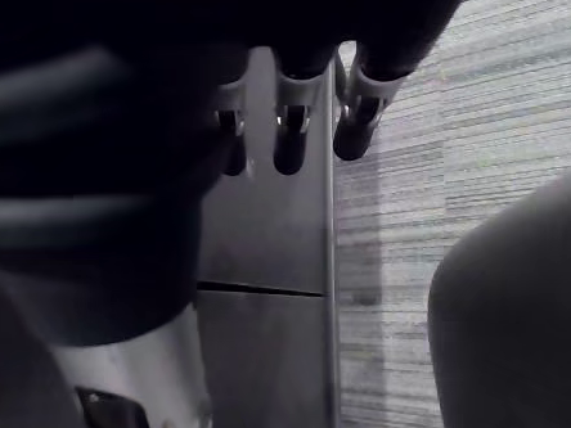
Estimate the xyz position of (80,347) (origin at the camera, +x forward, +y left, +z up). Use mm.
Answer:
(59, 34, -22)

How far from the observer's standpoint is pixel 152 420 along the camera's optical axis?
63mm

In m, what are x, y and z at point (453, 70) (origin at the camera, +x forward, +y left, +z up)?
(0.711, -0.264, 0.228)

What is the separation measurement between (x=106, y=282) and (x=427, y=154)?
69.9cm

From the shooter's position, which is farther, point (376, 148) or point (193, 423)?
point (376, 148)

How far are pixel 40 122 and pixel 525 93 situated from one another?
29.27 inches

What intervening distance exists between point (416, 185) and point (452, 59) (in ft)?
0.686

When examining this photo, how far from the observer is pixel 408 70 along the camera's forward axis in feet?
0.383

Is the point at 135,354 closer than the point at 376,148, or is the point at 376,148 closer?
the point at 135,354

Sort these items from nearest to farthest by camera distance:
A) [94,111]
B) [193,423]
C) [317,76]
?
[94,111] < [193,423] < [317,76]

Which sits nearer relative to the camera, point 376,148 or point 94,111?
point 94,111

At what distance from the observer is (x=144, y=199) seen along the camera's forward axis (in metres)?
0.051

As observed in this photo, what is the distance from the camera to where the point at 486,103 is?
2.233 feet

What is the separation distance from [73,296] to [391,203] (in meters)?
0.680

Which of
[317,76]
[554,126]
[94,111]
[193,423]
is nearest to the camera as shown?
[94,111]

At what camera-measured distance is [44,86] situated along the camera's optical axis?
4.2 cm

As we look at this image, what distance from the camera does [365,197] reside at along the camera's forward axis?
0.721 metres

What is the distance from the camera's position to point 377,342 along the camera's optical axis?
0.660m

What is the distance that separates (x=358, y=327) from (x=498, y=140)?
357mm

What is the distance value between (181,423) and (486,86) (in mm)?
737

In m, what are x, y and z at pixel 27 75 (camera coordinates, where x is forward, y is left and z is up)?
(0.041, 0.028, 0.015)

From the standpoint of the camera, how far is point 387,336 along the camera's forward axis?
657mm

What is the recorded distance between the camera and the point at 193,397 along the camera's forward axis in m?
0.067
